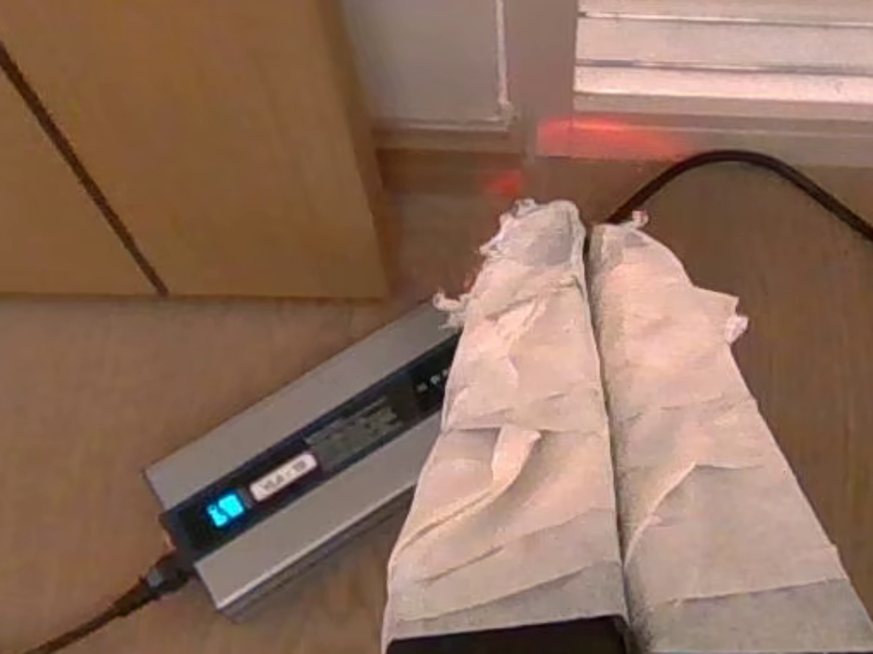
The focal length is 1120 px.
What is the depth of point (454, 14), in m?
0.695
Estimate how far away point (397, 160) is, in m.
0.828
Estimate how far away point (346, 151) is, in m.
0.612
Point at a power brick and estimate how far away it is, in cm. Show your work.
Pixel: (305, 483)
Endpoints: (283, 389), (363, 521)
Span in pixels = sqrt((363 - 283)^2 + (521 - 389)^2) = 154 px
Real span: about 10.0 cm
Depth = focal length * real span / span in pixels = 1120 * 10.0 / 154 = 72.7 cm
